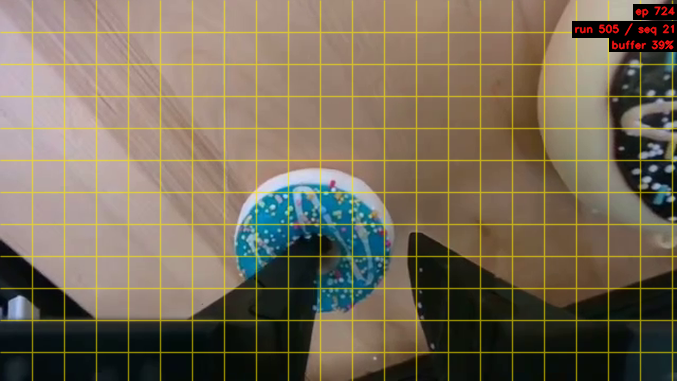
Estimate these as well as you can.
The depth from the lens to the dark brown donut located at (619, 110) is 69 millimeters.
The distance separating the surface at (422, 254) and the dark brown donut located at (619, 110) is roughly 55 millimeters.
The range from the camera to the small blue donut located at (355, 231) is 94 millimeters.
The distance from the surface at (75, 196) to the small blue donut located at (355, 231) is 96 millimeters.
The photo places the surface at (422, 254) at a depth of 96 millimeters.
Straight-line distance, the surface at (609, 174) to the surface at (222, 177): 103 millimeters.
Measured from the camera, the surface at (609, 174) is 77 millimeters away.
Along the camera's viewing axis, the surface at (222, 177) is 109 millimeters out.
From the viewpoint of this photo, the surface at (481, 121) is 97 millimeters away.
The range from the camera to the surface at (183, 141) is 104 millimeters.
